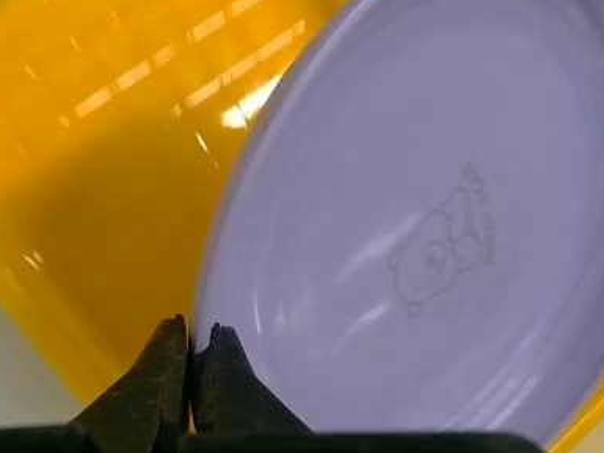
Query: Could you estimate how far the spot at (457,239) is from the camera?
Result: Estimated at 17.9cm.
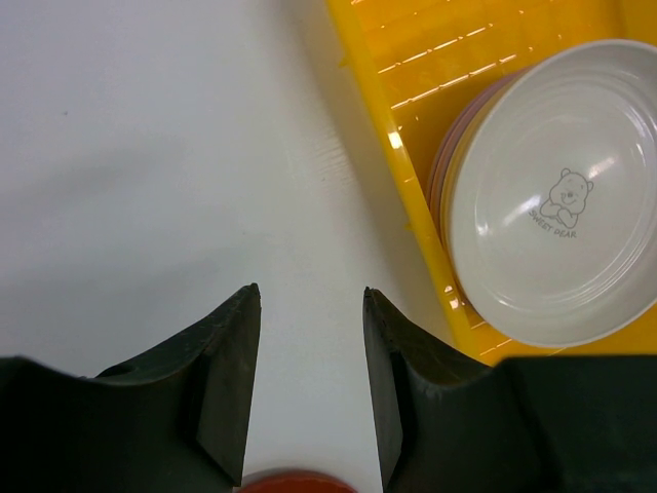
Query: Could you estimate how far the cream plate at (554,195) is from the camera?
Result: Estimated at 27.0cm.
